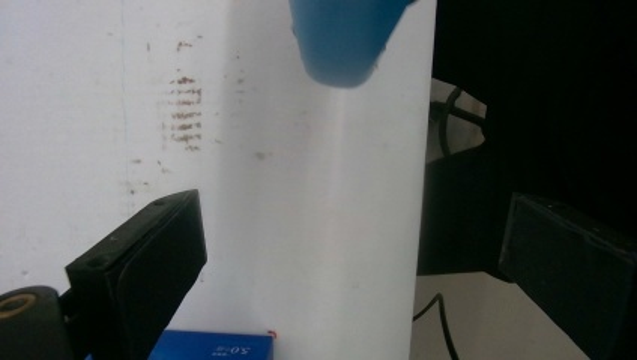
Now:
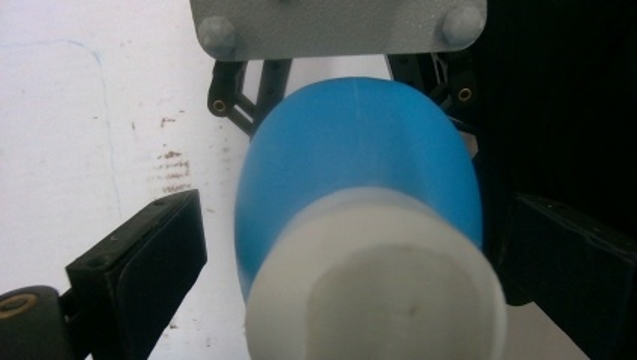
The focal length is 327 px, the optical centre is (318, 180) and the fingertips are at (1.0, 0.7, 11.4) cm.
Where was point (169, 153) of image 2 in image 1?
[182, 79]
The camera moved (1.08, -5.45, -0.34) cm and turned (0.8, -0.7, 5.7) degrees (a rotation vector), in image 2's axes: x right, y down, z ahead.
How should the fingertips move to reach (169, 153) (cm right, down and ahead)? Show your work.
Match in image 1: (182, 79)
Lens distortion: small
With the camera's turn undone = (182, 79) rotated by (-0.8, 0.7, -5.7) degrees = (178, 98)
Shift in y = 98 - 153 = -55 px
Pixels from centre = 98 - 180 = -82 px
Depth = (focal length × move down - pixels from centre × move ahead) / shift = (327 × (-5.45) - (-82) × (-0.34)) / (-55) = (-1782.15 - 27.88) / (-55) = -1810.03 / (-55) = 32.9 cm
Right of the camera ≈ -15.2 cm
Down from the camera ≈ -2.7 cm
From the fingertips = (right, down, depth) - fingertips = (-15.2, -2.7, 32.9) - (1.0, 0.7, 11.4) = (-16.2, -3.4, 21.5) cm
Would the fingertips close on that exact spot? no
